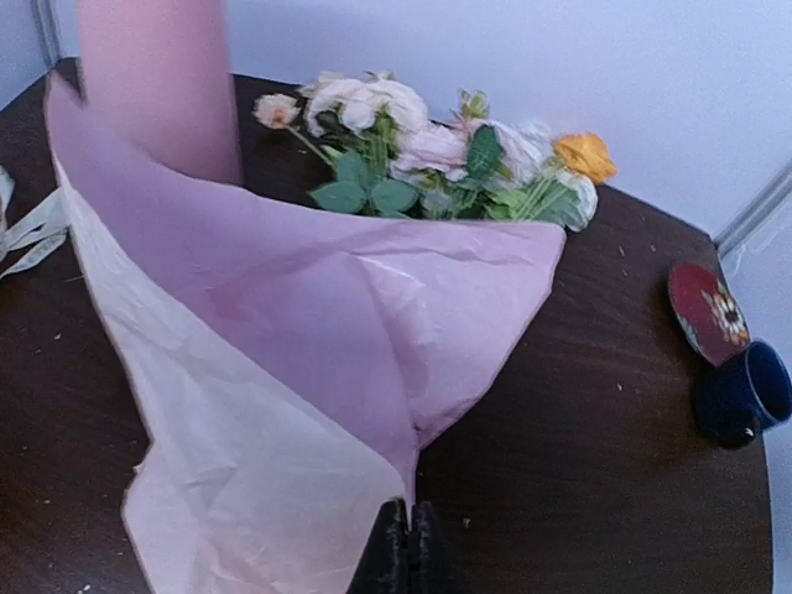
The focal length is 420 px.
Question: How far must the arm move sideways so the gripper is aligned with the dark blue cup? A rough figure will do. Use a full sentence.
Answer: The off-center distance of the dark blue cup from the gripper centerline is 0.31 m right.

Question: Relative to the gripper, is the paper at (x=301, y=345) on the left?
Answer: yes

